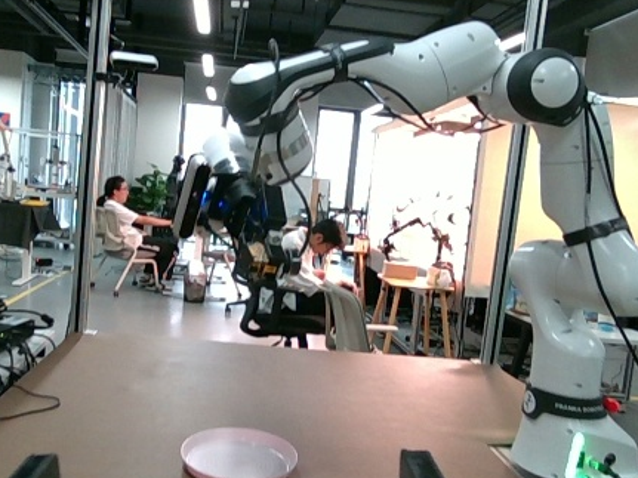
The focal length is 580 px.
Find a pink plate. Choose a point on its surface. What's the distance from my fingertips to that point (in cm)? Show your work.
Where the fingertips would meet: pixel (233, 461), depth: about 16.4 cm
Pink plate: pixel (233, 459), depth: about 90.7 cm
Forward = object depth - fingertip depth = 90.7 - 16.4 = 74.3 cm
Right of the fingertips: about -4.8 cm
Down from the fingertips: about 27.8 cm
Straight-line distance = sqrt(forward^2 + right^2 + down^2) = sqrt(74.3^2 + (-4.8)^2 + 27.8^2) = 79.5 cm
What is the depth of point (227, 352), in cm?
155.1
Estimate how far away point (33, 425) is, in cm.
97.8
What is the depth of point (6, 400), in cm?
107.6
